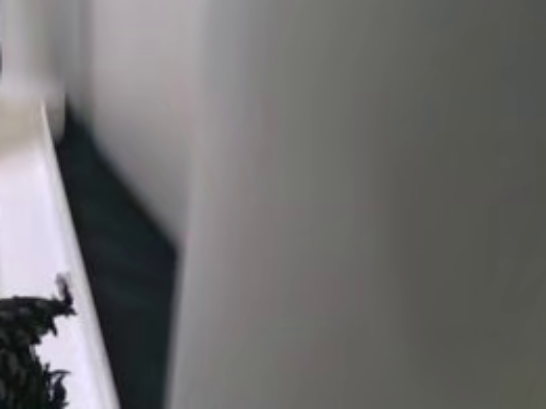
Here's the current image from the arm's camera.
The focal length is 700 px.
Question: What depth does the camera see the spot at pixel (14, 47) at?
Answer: 45.5 centimetres

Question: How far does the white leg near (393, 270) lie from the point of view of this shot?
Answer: 5.2 centimetres

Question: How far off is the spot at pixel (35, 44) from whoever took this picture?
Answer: 45.9 centimetres

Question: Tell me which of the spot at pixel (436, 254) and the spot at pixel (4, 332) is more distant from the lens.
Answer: the spot at pixel (4, 332)

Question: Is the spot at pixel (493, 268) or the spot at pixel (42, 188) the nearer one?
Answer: the spot at pixel (493, 268)

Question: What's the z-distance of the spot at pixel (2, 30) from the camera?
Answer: 45.3 centimetres

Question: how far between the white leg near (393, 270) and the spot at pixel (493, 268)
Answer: 0.7 centimetres

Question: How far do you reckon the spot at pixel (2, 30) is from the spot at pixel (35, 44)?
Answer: 2.3 centimetres

